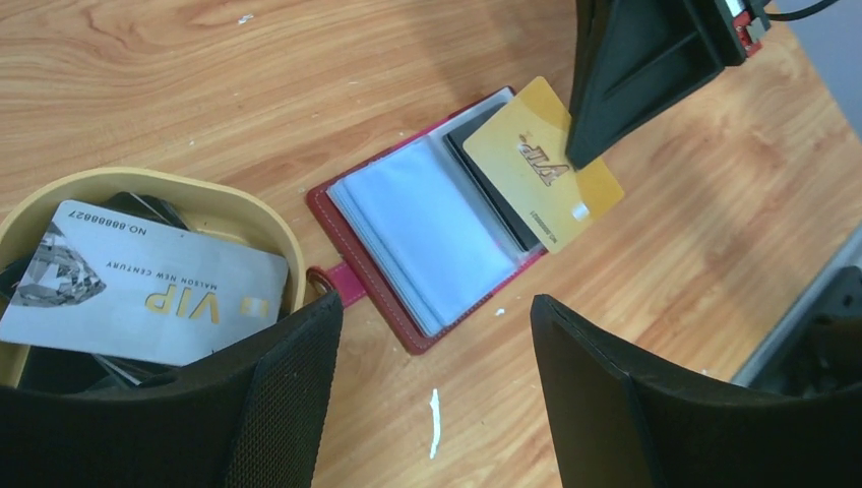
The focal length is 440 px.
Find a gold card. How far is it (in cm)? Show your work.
Position in the image: (561, 197)
Opposite edges: (500, 109), (593, 221)
Apparent span = √((593 − 500)² + (221 − 109)²) = 146 px
True span ≈ 8.2 cm
Distance from the camera = focal length × true span / apparent span = 440 × 8.2 / 146 = 24.7 cm
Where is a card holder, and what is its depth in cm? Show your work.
Position in the image: (429, 248)
Opposite edges: (391, 148), (475, 307)
Apparent span = √((475 − 391)² + (307 − 148)²) = 180 px
True span ≈ 9.9 cm
Distance from the camera = focal length × true span / apparent span = 440 × 9.9 / 180 = 24.2 cm
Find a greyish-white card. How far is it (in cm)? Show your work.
Position in the image: (141, 290)
Opposite edges: (128, 358), (162, 225)
Apparent span = √((162 − 128)² + (358 − 225)²) = 137 px
True span ≈ 5.3 cm
Distance from the camera = focal length × true span / apparent span = 440 × 5.3 / 137 = 17.0 cm
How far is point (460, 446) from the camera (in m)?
0.230
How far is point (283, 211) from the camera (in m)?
0.225
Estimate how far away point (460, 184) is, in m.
0.255
